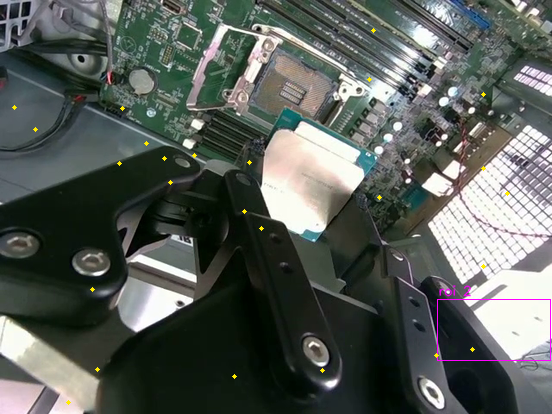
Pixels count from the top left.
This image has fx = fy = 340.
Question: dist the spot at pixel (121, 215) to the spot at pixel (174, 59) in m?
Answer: 0.230m.

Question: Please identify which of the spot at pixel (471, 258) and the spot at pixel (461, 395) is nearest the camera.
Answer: The spot at pixel (461, 395).

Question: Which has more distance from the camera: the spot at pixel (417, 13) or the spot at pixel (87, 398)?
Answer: The spot at pixel (417, 13).

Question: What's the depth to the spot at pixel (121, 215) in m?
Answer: 0.078m.

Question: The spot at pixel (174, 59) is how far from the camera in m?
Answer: 0.271m.

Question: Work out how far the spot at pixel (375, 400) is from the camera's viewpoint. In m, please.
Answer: 0.069m.

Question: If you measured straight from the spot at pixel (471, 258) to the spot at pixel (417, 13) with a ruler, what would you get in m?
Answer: 0.186m.

